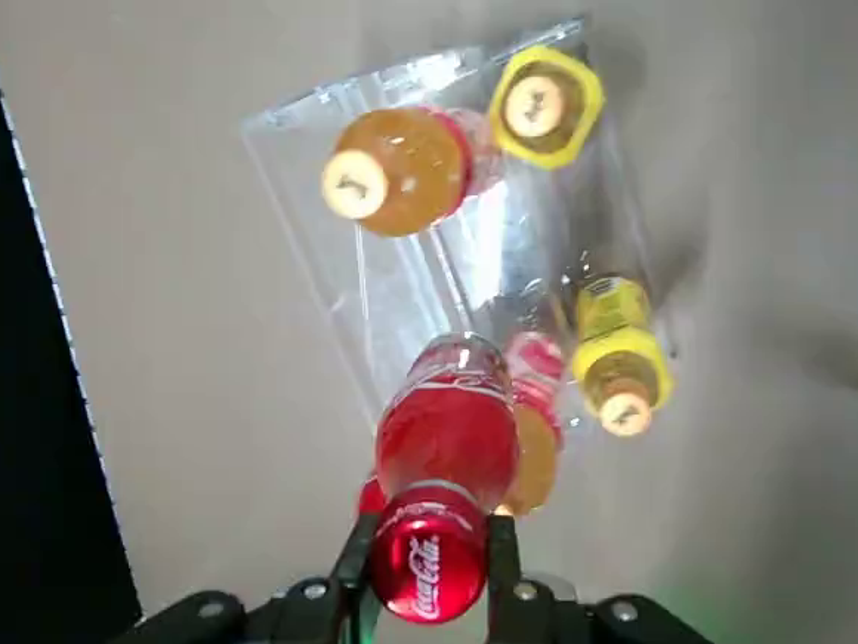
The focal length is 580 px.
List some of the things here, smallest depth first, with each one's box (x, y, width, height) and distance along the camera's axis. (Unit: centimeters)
- yellow label bottle: [488, 46, 117, 123]; 28.8 cm
- yellow label bottle: [571, 277, 102, 160]; 37.0 cm

